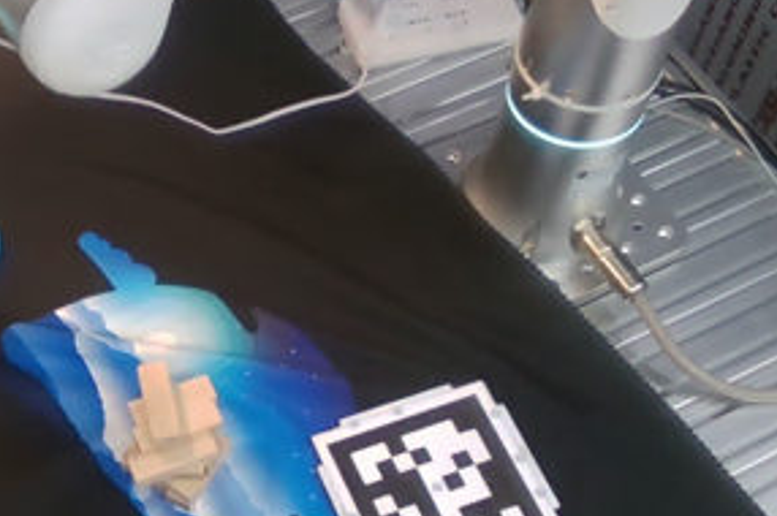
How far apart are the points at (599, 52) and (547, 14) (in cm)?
5.3
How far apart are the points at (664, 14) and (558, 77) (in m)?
0.099
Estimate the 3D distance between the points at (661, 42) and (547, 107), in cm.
10.7
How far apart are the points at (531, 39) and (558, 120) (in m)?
0.074
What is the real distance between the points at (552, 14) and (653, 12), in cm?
8.1
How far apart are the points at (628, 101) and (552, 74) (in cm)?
7.1
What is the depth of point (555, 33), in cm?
100.8
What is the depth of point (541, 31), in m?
1.021
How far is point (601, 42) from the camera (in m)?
0.985
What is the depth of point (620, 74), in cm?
101.5
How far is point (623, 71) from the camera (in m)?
1.012
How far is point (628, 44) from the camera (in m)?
0.986
